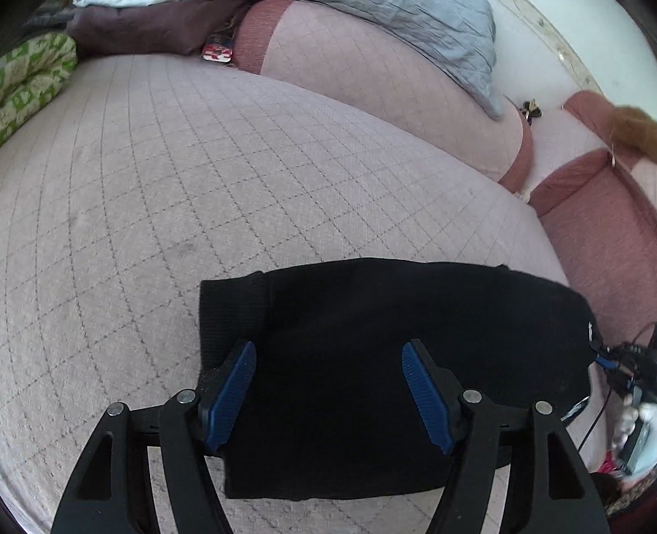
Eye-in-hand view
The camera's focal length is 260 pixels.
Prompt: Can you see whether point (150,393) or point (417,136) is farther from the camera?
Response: point (417,136)

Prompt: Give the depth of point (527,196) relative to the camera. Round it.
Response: approx. 57 cm

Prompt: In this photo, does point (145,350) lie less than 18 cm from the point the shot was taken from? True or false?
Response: true

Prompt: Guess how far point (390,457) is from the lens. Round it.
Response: approx. 11 cm

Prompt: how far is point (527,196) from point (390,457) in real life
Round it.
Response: approx. 76 cm

